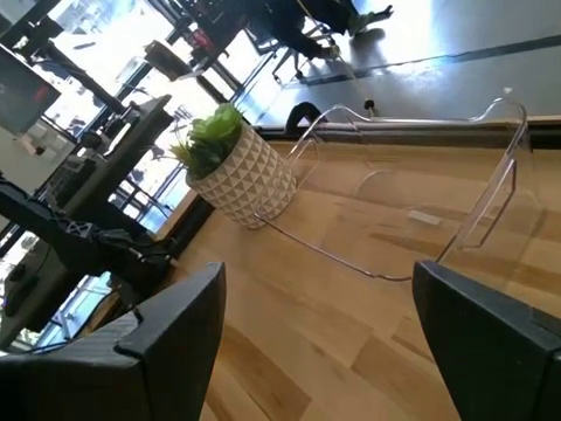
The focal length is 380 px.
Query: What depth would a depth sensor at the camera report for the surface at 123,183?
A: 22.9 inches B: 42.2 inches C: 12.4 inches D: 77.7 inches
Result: B
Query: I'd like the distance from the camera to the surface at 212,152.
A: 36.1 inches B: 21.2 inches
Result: B
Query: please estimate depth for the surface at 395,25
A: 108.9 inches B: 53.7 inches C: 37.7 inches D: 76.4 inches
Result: A
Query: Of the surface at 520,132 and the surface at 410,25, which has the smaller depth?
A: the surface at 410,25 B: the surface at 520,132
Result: B
